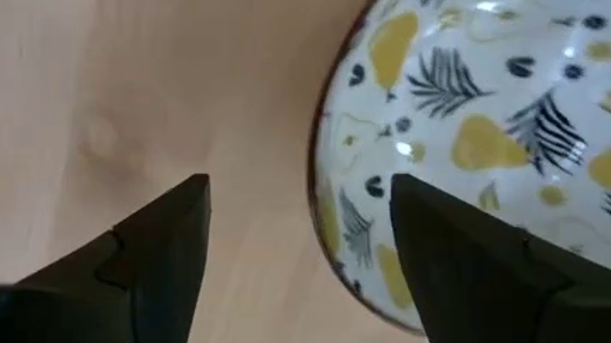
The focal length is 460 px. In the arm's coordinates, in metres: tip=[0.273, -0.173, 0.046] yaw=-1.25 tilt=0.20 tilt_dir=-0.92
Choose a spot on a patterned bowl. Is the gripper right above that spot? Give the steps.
Patterned bowl: pixel (508, 86)
Going straight down, the gripper lands at: (244, 126)
Gap right in the image ~ 0.085 m
Gap up in the image ~ 0.015 m
Image right, in the arm's axes = (cos(yaw), sin(yaw)) = (cos(-1.25), sin(-1.25)) = (0.315, -0.949)
Image up, in the arm's axes = (-sin(yaw), cos(yaw)) = (0.949, 0.315)
Move = gap right * image right + gap up * image up = 0.085 * (0.315, -0.949) + 0.015 * (0.949, 0.315) = (0.041, -0.076) m
Target = tip + move = (0.273, -0.173) + (0.041, -0.076) = (0.314, -0.249) m
Distance to move = sqrt(0.041**2 + (-0.076)**2) = 0.086 m
Lined up (within 0.02 m)? 0.086 >= 0.02, so no
